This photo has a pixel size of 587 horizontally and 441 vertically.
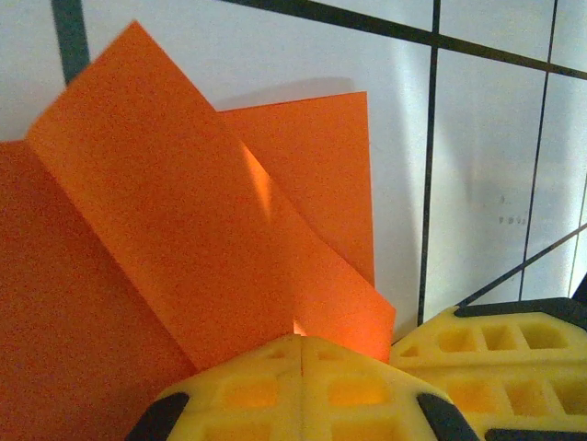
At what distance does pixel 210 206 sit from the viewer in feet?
0.227

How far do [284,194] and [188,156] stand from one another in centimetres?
2.5

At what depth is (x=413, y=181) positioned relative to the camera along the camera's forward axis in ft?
0.384

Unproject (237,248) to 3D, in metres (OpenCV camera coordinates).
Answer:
(-0.011, 0.006, 0.074)

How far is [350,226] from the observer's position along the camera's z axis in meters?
0.098

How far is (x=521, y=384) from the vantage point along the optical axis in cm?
9.5

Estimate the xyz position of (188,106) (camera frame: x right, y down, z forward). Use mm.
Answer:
(-19, -20, 65)

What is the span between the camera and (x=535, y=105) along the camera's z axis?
17.1 cm

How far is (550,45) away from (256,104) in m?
0.169

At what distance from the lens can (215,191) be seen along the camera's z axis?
0.069 m

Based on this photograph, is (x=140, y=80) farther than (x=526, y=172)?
No

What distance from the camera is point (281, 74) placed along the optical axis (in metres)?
0.079

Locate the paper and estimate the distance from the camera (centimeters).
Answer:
(183, 228), 6.6 centimeters

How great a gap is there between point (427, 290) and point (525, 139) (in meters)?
0.094

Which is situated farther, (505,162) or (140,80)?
(505,162)

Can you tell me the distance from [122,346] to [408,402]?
5.1 cm

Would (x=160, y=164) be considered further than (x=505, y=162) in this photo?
No

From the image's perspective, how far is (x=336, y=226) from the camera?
9.5cm
